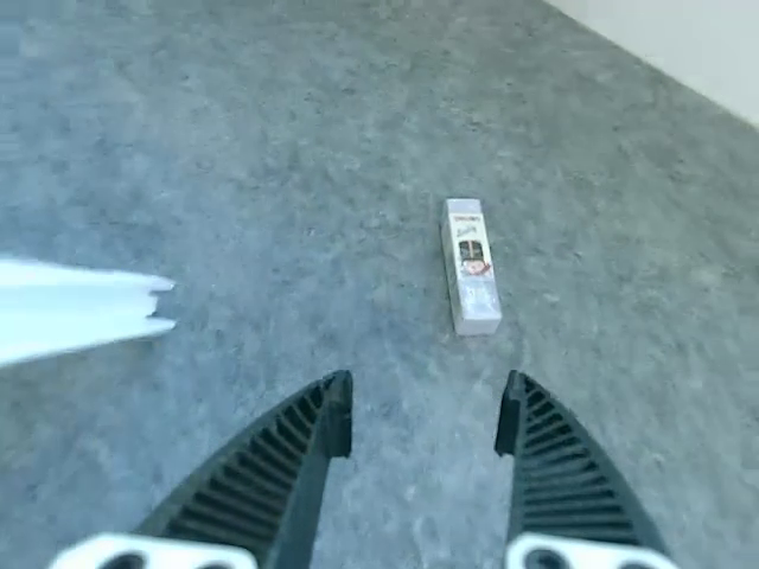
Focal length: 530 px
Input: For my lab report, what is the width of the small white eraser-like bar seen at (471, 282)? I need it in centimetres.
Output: 2.0 cm
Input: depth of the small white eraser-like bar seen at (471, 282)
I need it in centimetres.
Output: 22.2 cm
